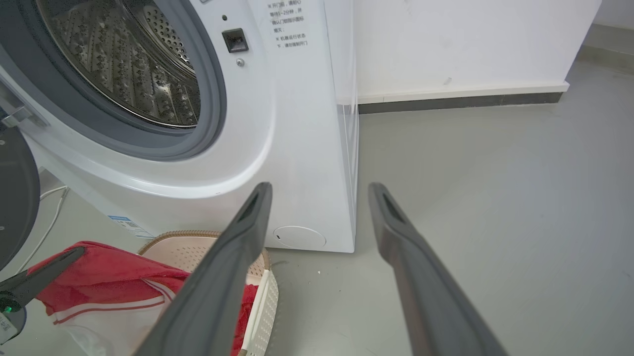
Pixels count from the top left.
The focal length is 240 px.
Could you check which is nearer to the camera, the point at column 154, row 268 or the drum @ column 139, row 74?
point at column 154, row 268
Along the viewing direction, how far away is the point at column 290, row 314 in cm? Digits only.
50.8
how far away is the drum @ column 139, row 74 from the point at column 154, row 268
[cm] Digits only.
54.7
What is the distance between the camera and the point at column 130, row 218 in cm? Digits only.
58.3
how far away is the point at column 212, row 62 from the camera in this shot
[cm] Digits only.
27.8
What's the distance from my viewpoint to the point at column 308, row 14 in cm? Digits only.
21.1
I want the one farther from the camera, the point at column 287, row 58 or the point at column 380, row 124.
point at column 380, row 124
